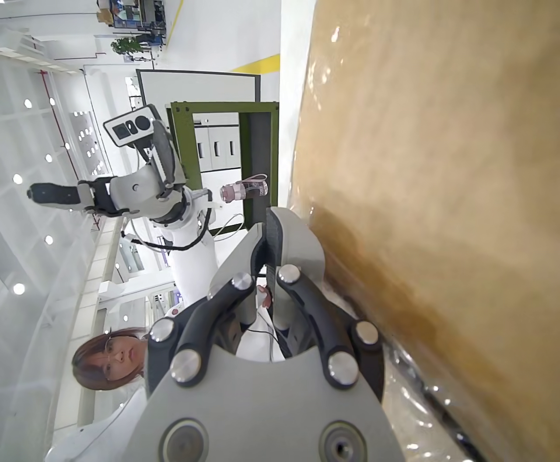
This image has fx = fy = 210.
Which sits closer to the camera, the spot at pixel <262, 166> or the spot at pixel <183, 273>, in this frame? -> The spot at pixel <183, 273>.
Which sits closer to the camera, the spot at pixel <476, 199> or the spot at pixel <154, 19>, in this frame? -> The spot at pixel <476, 199>.
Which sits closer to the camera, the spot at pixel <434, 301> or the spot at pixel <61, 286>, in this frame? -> The spot at pixel <434, 301>.
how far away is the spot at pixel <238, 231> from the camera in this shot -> ~129.7 cm.
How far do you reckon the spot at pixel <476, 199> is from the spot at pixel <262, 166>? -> ~91.8 cm.
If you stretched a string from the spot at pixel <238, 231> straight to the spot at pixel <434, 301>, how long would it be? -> ~126.7 cm.
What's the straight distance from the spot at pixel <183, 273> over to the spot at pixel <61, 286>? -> ~549.8 cm.
